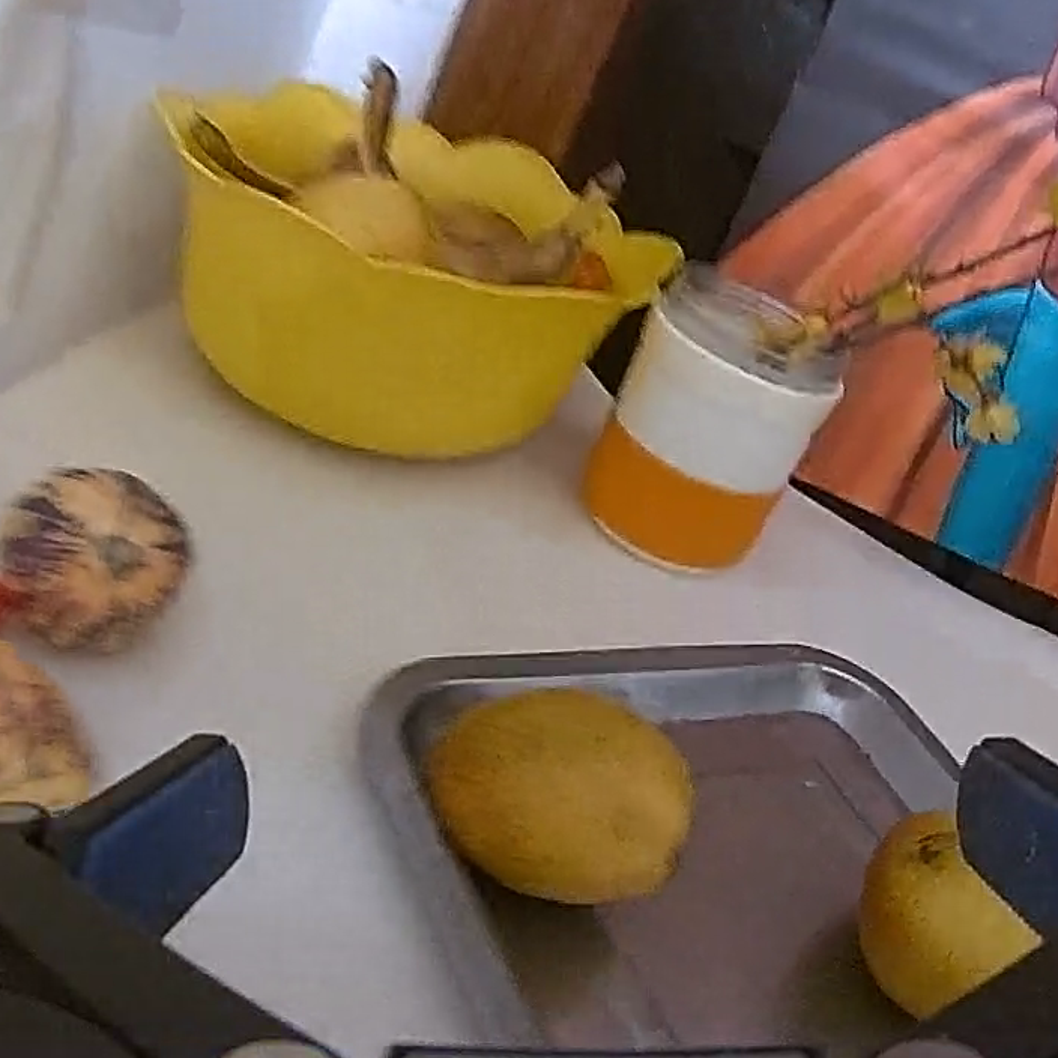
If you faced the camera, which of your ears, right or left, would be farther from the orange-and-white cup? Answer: right
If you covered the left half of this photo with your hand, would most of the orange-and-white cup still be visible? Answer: yes
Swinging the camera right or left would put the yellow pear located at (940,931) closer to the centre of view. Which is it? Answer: right
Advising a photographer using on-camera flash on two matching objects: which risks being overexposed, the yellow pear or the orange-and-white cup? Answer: the yellow pear
